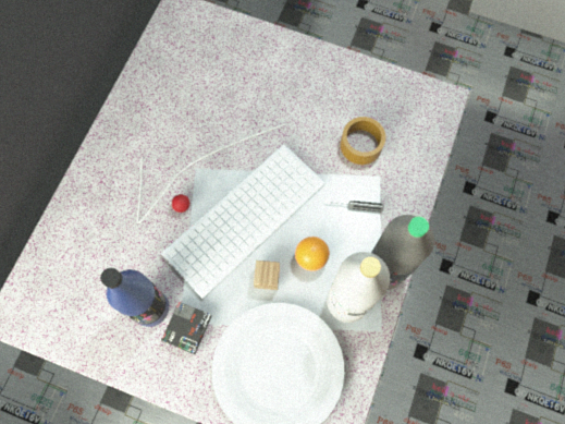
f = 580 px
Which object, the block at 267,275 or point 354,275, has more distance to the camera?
block at 267,275
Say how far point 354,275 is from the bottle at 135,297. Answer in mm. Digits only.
367
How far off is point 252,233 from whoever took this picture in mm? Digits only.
1225
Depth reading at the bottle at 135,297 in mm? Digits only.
981
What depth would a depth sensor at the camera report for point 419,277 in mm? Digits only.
2019
